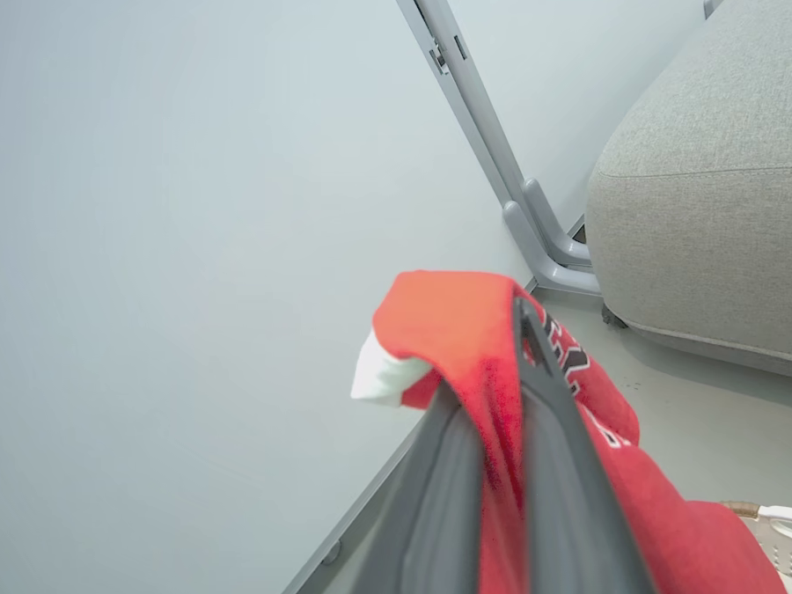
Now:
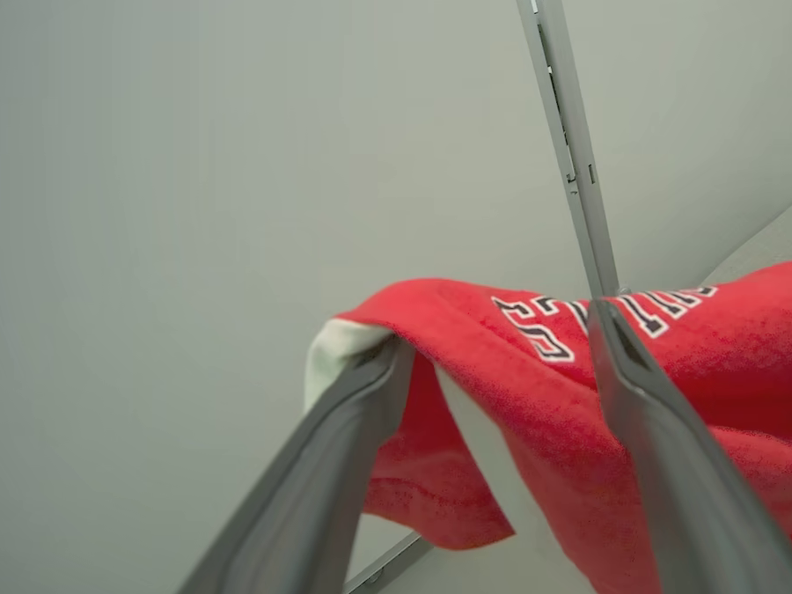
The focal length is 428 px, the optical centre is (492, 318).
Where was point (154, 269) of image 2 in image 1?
out of view
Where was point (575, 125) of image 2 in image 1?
out of view
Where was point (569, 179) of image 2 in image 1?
[435, 56]
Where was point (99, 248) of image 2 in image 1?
out of view
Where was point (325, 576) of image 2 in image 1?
on the gripper
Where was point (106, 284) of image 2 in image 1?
out of view
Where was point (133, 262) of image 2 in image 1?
out of view
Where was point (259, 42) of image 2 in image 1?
out of view
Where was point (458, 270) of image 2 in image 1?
[326, 189]
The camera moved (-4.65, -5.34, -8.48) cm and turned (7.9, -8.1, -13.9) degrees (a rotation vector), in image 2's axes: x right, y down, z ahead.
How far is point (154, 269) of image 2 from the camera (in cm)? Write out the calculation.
Match in image 1: out of view, so can't triangulate
Depth by eye: about 48.5 cm
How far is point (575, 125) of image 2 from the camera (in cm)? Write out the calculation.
Match in image 1: out of view, so can't triangulate
Depth by eye: about 76.5 cm
